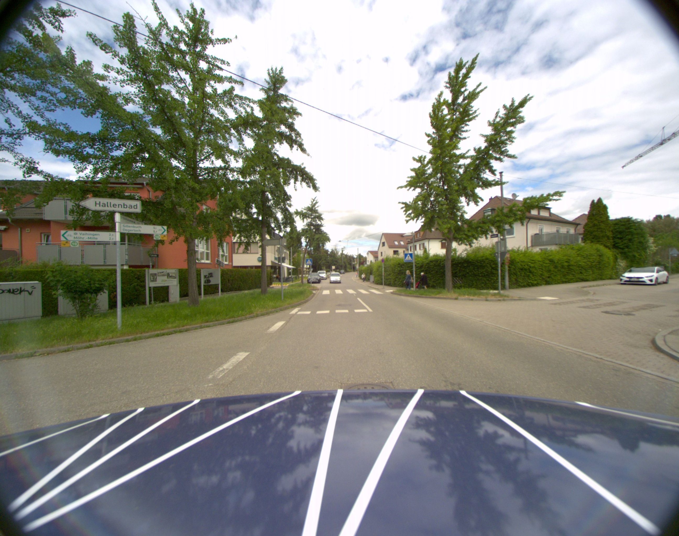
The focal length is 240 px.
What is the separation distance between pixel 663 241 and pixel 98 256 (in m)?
60.8

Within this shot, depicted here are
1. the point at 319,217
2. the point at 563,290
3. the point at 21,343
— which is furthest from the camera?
the point at 319,217

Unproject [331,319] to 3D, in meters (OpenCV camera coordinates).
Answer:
(-0.35, 1.76, 8.54)

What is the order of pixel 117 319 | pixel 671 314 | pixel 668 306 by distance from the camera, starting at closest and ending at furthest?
pixel 117 319
pixel 671 314
pixel 668 306

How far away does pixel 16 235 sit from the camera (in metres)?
17.2

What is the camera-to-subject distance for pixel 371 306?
37.2 ft

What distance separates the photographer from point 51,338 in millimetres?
5655

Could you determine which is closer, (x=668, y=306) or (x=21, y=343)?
(x=21, y=343)

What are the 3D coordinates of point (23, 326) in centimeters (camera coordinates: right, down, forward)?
(-947, 167, 712)

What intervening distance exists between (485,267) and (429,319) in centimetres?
1076

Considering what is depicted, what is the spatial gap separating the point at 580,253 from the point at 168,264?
109 feet

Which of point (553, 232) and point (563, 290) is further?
point (553, 232)

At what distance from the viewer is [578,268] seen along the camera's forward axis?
67.2ft

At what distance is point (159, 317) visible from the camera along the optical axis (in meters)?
7.39

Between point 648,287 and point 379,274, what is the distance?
847 inches

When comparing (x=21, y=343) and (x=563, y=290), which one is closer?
(x=21, y=343)

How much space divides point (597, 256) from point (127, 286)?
36004 mm

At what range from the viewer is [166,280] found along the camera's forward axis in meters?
10.8

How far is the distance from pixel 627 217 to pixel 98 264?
47748 millimetres

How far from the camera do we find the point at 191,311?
842 centimetres

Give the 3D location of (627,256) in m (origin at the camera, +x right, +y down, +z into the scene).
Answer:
(30.43, -1.53, 25.35)

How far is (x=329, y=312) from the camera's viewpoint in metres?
10.1

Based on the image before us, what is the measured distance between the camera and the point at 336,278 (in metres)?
35.1
